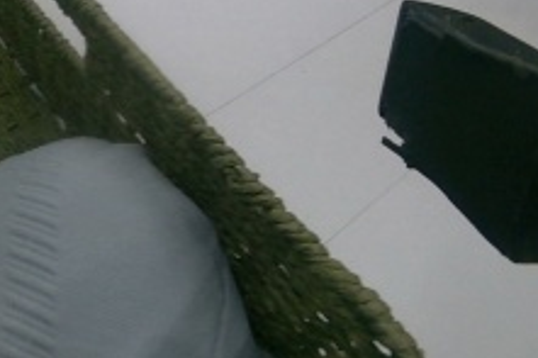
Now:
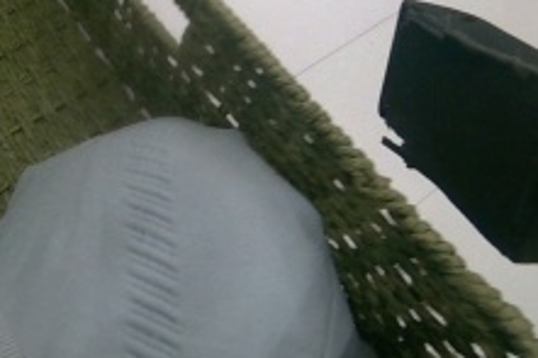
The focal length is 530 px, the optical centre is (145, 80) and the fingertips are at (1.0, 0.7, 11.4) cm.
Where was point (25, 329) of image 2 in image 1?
out of view
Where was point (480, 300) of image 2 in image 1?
[340, 286]
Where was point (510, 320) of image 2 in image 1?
[365, 303]
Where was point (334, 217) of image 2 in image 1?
[225, 223]
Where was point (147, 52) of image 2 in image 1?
[67, 79]
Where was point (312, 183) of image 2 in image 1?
[204, 191]
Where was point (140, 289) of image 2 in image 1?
[18, 293]
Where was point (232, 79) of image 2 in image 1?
[130, 95]
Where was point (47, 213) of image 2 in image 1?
out of view
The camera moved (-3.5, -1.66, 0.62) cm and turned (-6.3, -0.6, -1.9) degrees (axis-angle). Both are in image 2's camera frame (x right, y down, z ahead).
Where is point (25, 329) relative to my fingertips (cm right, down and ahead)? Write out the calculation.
In image 1: out of view, so can't triangulate
Depth by eye ≈ 14.8 cm
Right of the camera = (x − centre x) × depth / focal length = (25 − 145) × 14.8 / 530 = -3.4 cm
Down from the camera = (y − centre y) × depth / focal length = (329 − 80) × 14.8 / 530 = 7.0 cm
From the fingertips = (right, down, depth) − fingertips = (-3.4, 7.0, 14.8) − (1.0, 0.7, 11.4) = (-4.4, 6.3, 3.4) cm
Is that point where the fingertips would close? no
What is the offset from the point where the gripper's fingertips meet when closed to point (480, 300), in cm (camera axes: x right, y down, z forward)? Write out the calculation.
In image 1: (340, 286)
Lens distortion: small
Corrected for the turn = (340, 286) rotated by (6.3, 0.6, 1.9) degrees = (333, 228)
Parallax in x = 333 − 480 = -147 px
Pixels from centre = 333 − 145 = 188 px
Depth = (focal length × move right − pixels from centre × move ahead) / parallax = (530 × (-3.5) − 188 × 0.62) / (-147) = (-1855 − 116.56) / (-147) = -1971.56 / (-147) = 13.4 cm
Right of the camera = (x − centre x) × depth / focal length = (480 − 145) × 13.4 / 530 = 8.5 cm
Down from the camera = (y − centre y) × depth / focal length = (300 − 80) × 13.4 / 530 = 5.6 cm
From the fingertips = (right, down, depth) − fingertips = (8.5, 5.6, 13.4) − (1.0, 0.7, 11.4) = (7.5, 4.9, 2.0) cm
Is that point where the fingertips would close? no
